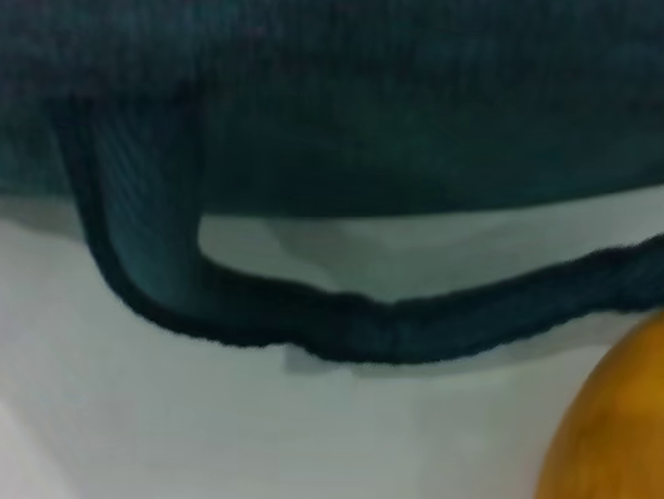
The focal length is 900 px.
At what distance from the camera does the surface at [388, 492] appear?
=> 20.4 cm
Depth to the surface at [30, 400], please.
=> 20.6 cm
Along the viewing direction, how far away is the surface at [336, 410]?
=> 21.0 cm
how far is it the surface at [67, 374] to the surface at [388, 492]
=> 7.8 cm
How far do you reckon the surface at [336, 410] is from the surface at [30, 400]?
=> 6.9 cm
